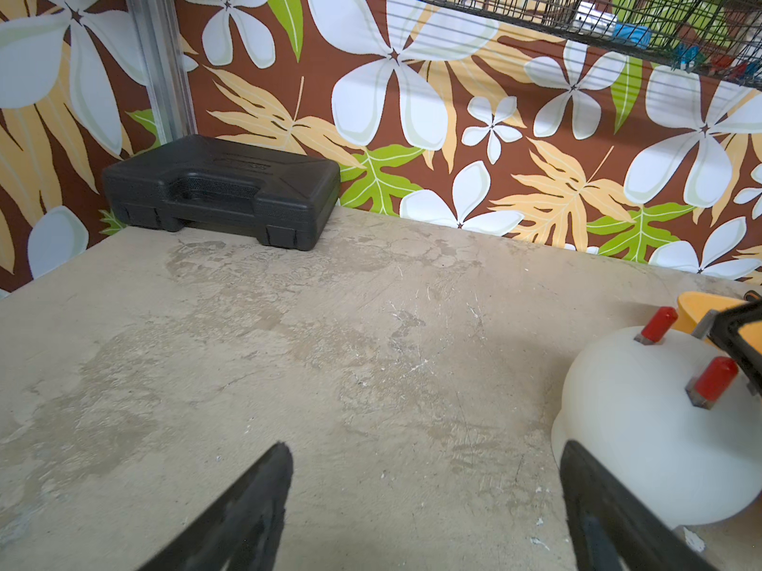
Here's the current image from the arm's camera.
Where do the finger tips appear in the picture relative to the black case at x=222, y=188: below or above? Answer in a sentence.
The finger tips appear below the black case at x=222, y=188 in the picture.
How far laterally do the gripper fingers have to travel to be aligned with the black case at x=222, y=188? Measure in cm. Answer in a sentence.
The lateral move that lines the hand up with the black case at x=222, y=188 is 24.8 cm to the left.
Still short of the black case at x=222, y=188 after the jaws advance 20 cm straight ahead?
Yes
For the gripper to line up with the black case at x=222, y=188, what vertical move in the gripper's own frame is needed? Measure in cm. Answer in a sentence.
The up/down offset of the black case at x=222, y=188 from the tool axis, in the end effector's frame, is 0.7 cm up.
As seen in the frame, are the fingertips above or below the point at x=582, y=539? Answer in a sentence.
In the frame, the fingertips are above the point at x=582, y=539.
